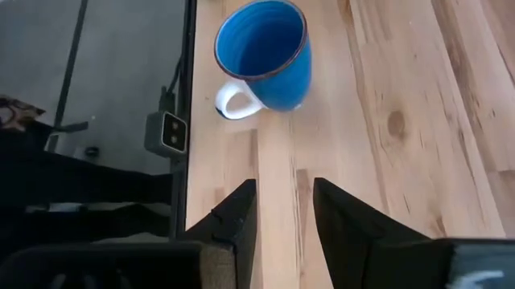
Query: Rotating the picture 90 degrees counterclockwise, which would sit farther left, the mug or the handle?
Result: the mug
Query: After applying np.flipud to the image, which would appear lower, the handle or the mug?
Result: the mug
